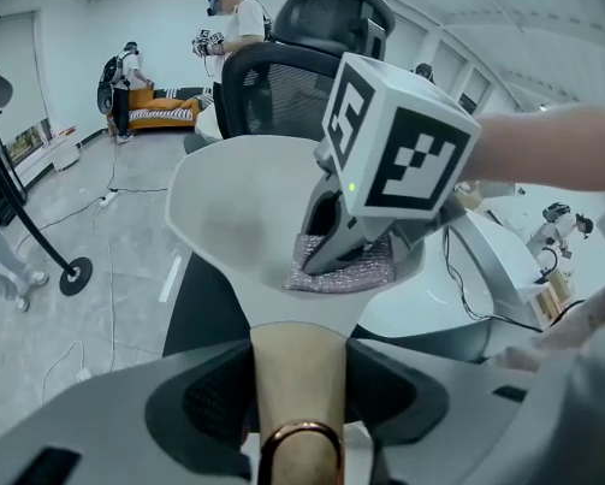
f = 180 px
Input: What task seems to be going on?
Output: The inside of a pan seems to be getting wiped or scrubbed with a pad.
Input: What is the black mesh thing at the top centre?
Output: An office chair
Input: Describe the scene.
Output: A gripper holds a light-coloured pan by its beige handle, while a second gripper with black-and-white marker tags presses a purplish-grey pad into it. Behind them is a bright room with a black mesh office chair, cables on a grey tiled floor and an orange sofa. Several people are around the room, some wearing or carrying equipment.
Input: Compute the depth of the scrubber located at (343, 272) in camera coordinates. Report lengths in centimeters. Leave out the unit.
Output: 19
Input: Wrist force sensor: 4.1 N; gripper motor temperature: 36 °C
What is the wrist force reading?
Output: The wrist force sensor reads 4.1 N.
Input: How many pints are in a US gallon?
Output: 8 pints
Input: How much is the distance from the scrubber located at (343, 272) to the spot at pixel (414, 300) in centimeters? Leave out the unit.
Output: 17
